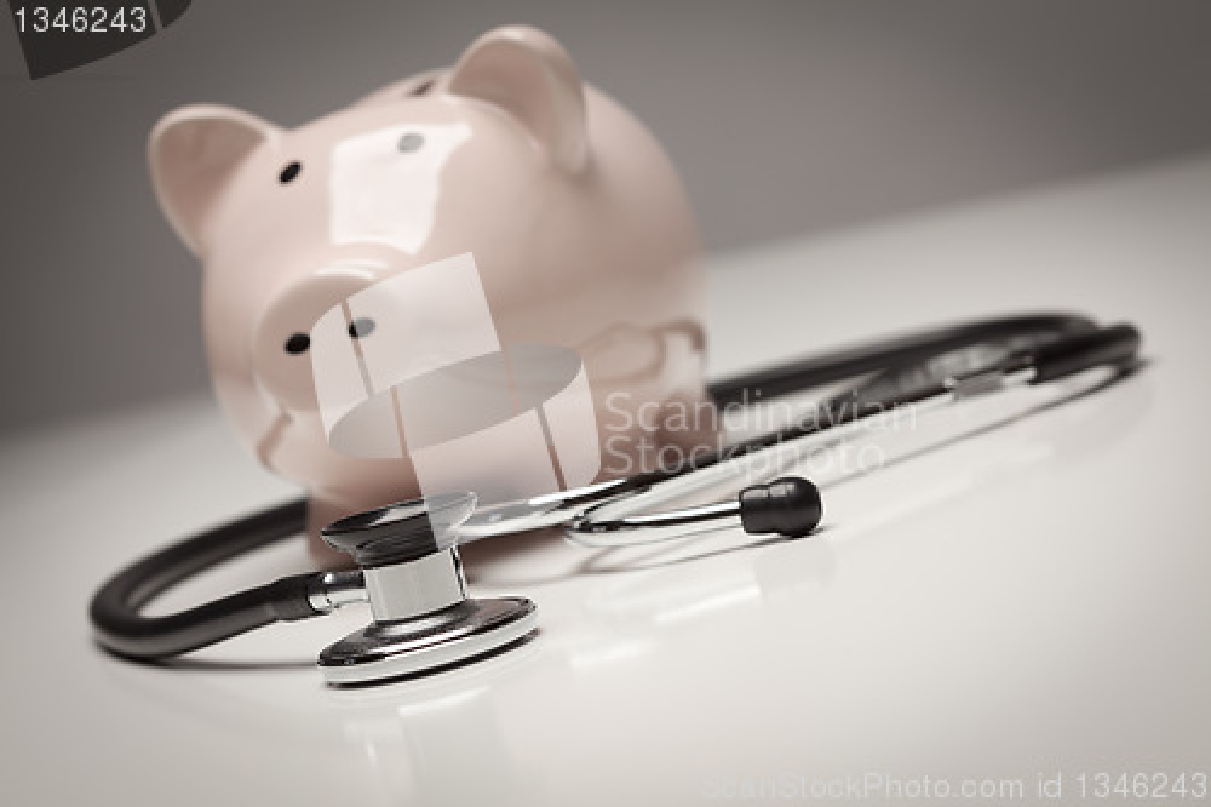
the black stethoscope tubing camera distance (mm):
634
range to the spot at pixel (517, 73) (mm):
554
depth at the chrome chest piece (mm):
478
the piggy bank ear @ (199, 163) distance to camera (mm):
582
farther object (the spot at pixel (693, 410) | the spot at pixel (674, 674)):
spot at pixel (693, 410)
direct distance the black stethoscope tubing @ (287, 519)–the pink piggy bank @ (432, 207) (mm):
130
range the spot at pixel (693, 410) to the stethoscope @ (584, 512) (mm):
84
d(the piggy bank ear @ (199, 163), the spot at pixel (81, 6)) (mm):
45
